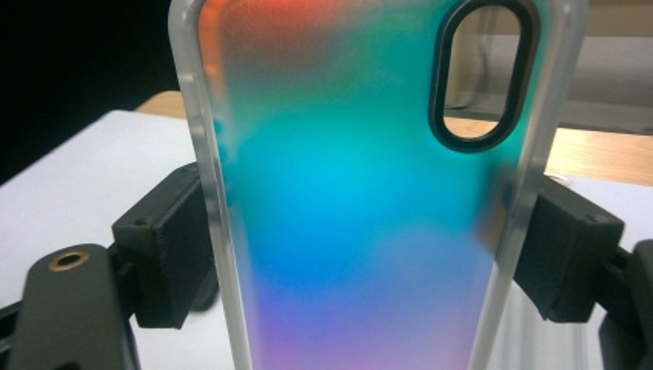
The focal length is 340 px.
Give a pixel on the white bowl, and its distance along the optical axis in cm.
I can't find the white bowl in this picture.
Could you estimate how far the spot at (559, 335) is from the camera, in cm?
Depth: 21.3 centimetres.
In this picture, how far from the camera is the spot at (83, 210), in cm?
Estimated at 40.3 centimetres.
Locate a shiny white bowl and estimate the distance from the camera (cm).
No shiny white bowl in view, so I can't say.
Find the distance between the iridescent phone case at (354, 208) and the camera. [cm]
Close to 7.9 centimetres.
